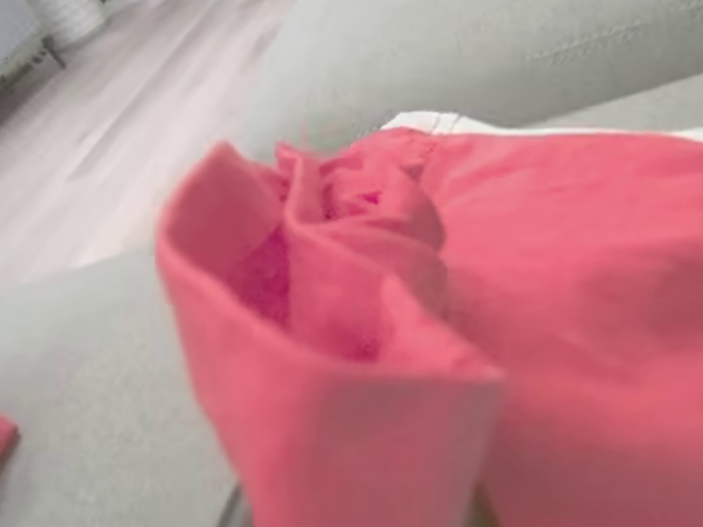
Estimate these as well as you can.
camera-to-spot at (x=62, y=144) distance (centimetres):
221
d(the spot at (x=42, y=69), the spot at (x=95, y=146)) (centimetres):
153
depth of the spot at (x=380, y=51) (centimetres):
59
